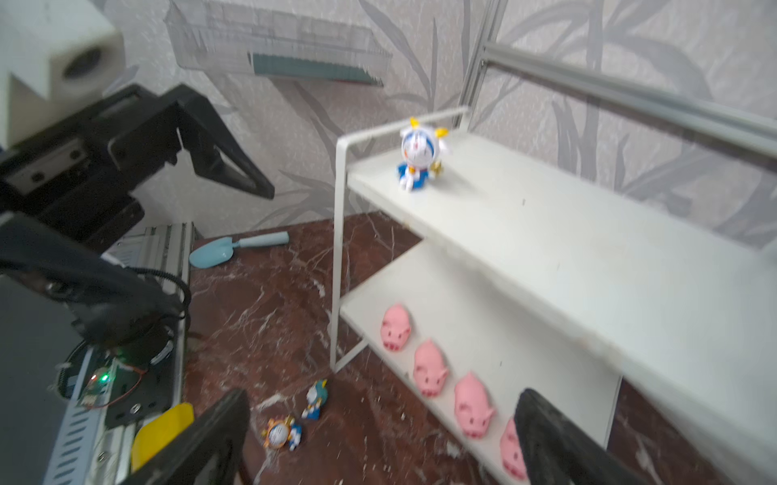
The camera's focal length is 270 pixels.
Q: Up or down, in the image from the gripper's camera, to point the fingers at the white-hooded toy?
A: up
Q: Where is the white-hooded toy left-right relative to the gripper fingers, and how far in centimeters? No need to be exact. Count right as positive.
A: 3
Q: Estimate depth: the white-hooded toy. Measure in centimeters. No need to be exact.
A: 20
